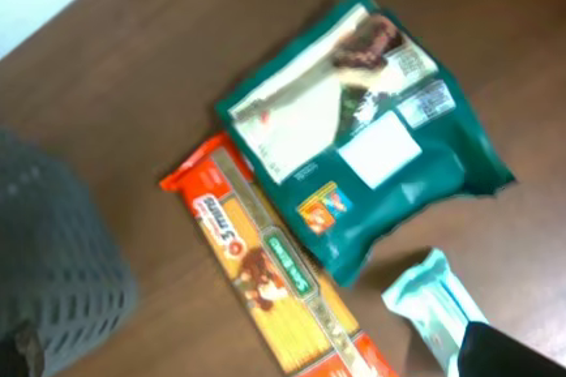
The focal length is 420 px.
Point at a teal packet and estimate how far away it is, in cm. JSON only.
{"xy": [355, 129], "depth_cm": 38.6}
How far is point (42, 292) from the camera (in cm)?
29.9
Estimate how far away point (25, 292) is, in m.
0.28
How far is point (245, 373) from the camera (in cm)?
43.5
